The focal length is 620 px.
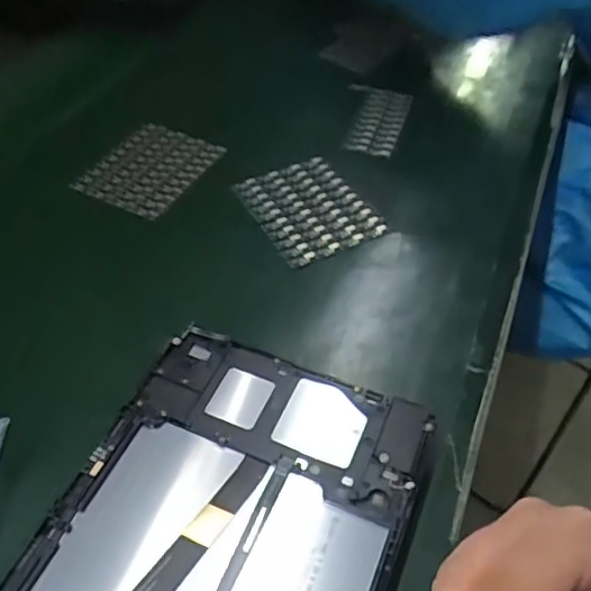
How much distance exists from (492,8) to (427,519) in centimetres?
41.7

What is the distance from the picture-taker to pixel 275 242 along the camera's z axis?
441 millimetres

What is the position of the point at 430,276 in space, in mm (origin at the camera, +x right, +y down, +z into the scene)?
(89, -12, 408)

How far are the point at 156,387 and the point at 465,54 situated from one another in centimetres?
44.2

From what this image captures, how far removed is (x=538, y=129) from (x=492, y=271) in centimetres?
19.2

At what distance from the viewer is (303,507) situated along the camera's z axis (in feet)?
0.95

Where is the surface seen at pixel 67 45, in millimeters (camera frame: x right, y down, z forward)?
(-248, -273, 680)

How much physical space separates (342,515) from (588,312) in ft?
1.60

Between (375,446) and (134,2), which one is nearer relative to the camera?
(375,446)

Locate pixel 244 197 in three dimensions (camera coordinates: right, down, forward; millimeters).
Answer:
(-38, -74, 469)

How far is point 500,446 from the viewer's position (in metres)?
1.21

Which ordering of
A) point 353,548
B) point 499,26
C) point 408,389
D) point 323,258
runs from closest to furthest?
point 353,548 < point 408,389 < point 323,258 < point 499,26

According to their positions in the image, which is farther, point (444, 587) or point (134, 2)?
point (134, 2)

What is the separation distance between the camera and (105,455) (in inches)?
11.92

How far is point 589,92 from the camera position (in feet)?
1.92

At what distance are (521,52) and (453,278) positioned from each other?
29.2 centimetres

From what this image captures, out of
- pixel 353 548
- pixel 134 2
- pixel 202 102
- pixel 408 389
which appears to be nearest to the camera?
pixel 353 548

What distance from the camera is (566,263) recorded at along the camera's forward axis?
2.159 ft

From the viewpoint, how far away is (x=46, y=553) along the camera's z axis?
0.893ft

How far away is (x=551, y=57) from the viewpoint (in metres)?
0.58

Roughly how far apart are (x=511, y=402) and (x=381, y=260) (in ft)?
2.83

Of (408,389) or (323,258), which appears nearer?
(408,389)

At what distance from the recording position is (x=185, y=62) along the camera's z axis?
0.71m
